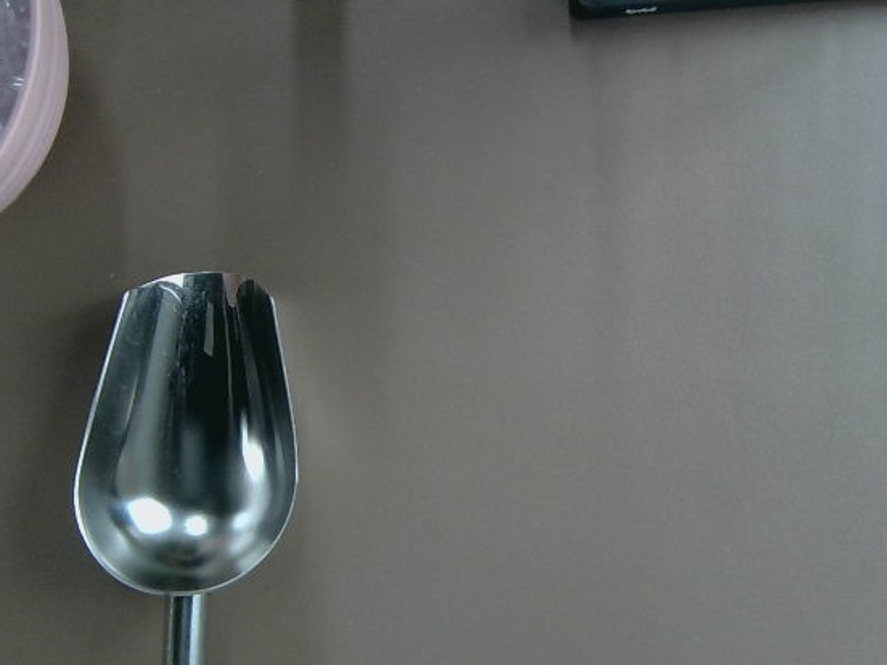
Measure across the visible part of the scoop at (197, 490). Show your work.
Actual size ≈ 9.6 cm
Edges: (79, 465), (290, 511)
Size in pixels = √((290 - 79)² + (511 - 465)²) = 216 px
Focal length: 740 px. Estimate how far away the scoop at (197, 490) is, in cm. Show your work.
Distance = focal length × actual size / size in pixels = 740 × 9.6 / 216 = 32.9 cm
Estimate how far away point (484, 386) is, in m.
0.378
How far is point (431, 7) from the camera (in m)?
0.377
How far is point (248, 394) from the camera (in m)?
0.354
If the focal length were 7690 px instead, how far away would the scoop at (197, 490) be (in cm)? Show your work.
Distance = focal length × actual size / size in pixels = 7690 × 9.6 / 216 = 341.8 cm
